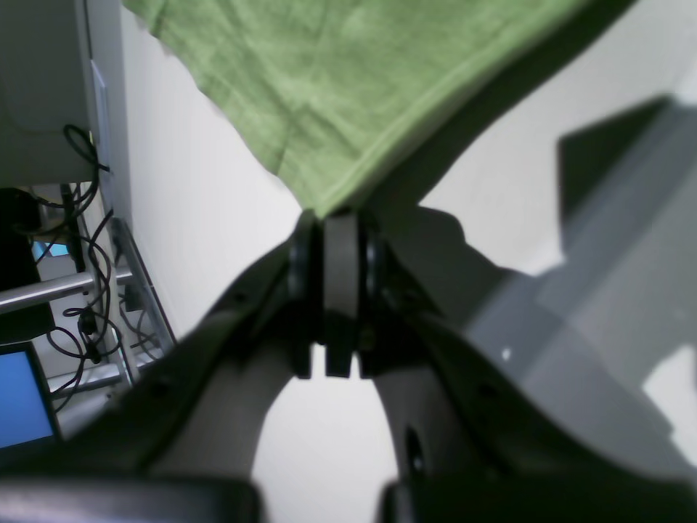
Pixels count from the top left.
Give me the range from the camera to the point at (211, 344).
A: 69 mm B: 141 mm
A: 69 mm
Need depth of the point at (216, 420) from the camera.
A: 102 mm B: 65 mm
B: 65 mm
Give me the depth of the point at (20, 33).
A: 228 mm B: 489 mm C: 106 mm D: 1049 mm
B: 489 mm
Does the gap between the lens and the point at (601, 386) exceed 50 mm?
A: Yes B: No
A: Yes
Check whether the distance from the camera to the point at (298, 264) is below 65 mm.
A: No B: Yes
A: No
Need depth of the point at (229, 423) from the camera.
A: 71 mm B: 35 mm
A: 71 mm
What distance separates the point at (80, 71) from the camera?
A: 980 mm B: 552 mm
B: 552 mm
